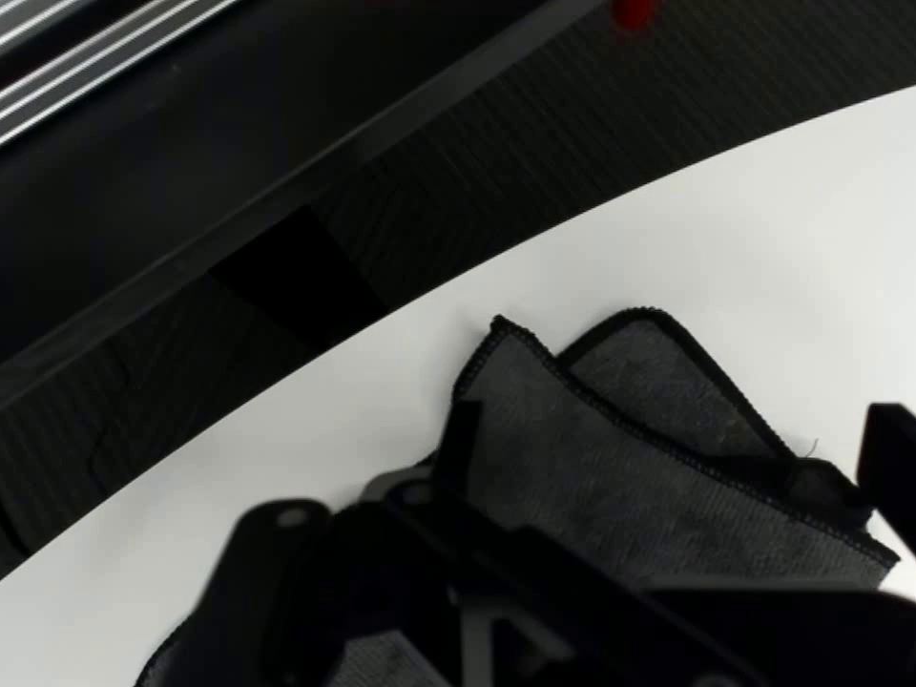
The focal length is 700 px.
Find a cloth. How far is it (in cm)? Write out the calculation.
Position in the image: (581, 457)
Opposite edges: (467, 363), (892, 563)
Apparent span = √((892 − 467)² + (563 − 363)²) = 470 px
Real span ≈ 15.2 cm
Depth = focal length × real span / apparent span = 700 × 15.2 / 470 = 22.6 cm
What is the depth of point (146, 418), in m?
1.01
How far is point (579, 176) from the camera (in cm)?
110.1
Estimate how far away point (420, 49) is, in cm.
19.6
